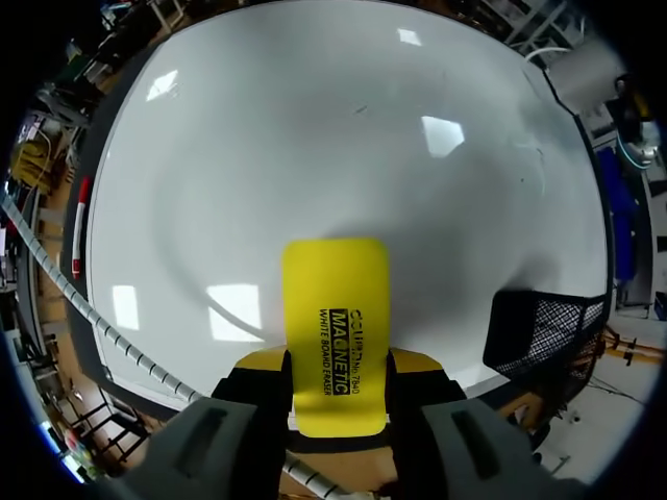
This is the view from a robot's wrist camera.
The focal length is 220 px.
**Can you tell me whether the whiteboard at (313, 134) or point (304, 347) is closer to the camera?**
point (304, 347)

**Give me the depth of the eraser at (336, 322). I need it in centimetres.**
9.3 centimetres

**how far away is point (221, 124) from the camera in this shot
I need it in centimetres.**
15.2 centimetres

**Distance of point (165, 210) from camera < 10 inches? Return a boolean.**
true

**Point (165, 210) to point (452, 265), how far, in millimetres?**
247 millimetres

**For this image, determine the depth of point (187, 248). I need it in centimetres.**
14.6 centimetres

